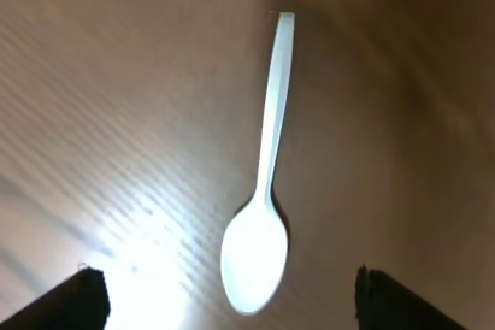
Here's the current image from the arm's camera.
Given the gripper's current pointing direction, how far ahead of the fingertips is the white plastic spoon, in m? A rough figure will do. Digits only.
0.11
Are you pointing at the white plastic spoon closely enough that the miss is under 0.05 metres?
no
